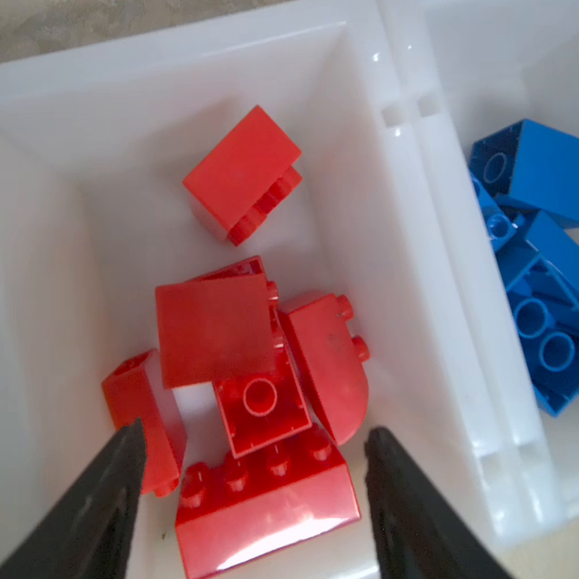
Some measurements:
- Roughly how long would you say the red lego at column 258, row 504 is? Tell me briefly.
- I'd put the red lego at column 258, row 504 at 6.2 cm.
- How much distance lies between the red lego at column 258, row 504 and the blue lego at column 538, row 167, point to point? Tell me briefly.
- Best guess: 16.0 cm.
